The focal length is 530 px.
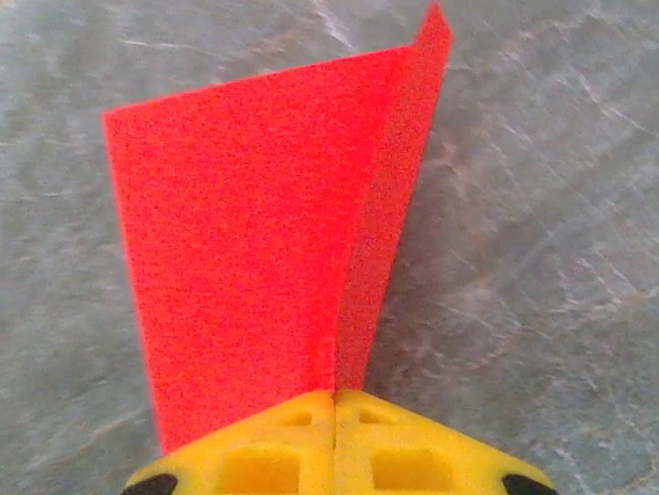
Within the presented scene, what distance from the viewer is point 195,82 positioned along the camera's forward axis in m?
0.167

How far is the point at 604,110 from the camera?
0.415ft

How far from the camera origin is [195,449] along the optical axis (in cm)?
7.2

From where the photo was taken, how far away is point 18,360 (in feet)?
0.617

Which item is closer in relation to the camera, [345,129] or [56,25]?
[345,129]

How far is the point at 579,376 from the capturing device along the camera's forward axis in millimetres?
127

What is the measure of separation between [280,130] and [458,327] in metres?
0.067

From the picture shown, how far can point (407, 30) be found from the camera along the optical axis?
14.4 centimetres

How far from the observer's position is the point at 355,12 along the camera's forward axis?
0.489ft

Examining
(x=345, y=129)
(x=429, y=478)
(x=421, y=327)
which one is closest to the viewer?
(x=429, y=478)

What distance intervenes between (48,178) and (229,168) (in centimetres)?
9.7

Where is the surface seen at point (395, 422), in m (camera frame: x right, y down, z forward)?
(0.010, 0.026, 0.079)

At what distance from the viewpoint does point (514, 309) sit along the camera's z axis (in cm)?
13.3

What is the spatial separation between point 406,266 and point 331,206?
1.29 inches

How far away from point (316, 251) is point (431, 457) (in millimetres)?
59

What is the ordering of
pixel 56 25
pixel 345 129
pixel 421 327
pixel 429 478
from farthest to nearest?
1. pixel 56 25
2. pixel 421 327
3. pixel 345 129
4. pixel 429 478

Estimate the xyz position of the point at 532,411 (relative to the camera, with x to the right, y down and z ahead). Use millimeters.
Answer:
(50, 40, 131)

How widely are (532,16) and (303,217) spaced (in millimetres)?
80

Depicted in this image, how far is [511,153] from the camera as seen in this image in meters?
0.134

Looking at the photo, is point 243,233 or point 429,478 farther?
point 243,233

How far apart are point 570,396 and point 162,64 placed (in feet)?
0.507

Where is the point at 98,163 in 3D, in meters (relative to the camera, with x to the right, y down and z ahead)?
(-0.078, -0.029, 0.179)

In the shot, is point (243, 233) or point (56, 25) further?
point (56, 25)
